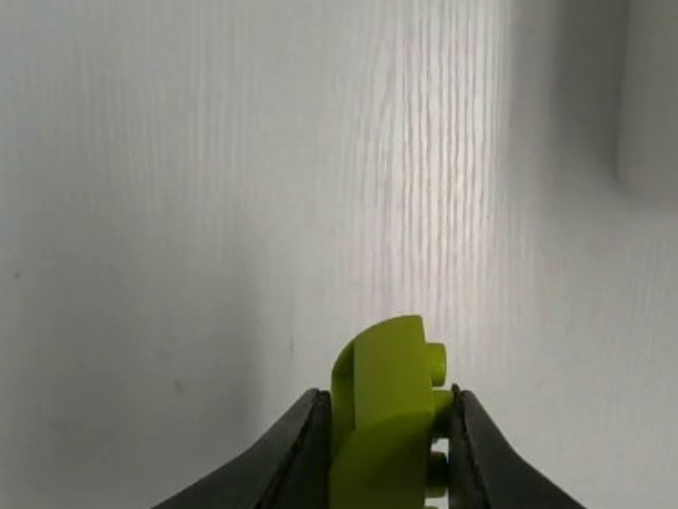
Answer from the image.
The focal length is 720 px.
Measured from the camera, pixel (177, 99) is 32.1 cm away.
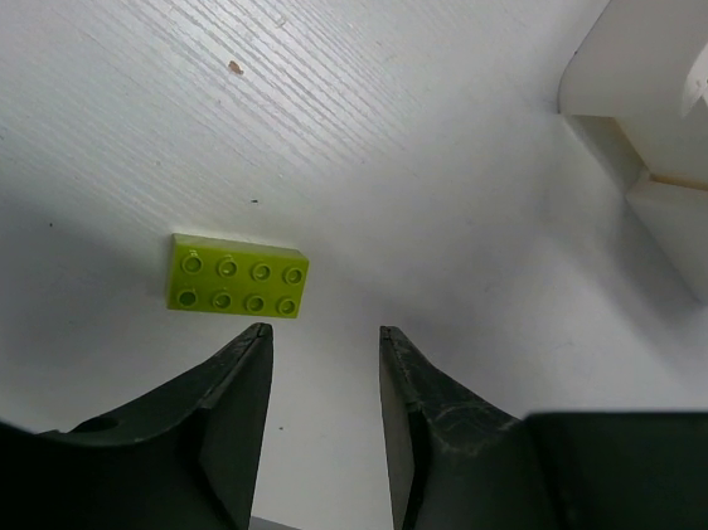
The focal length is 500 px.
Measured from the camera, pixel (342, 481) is 32.1 cm away.
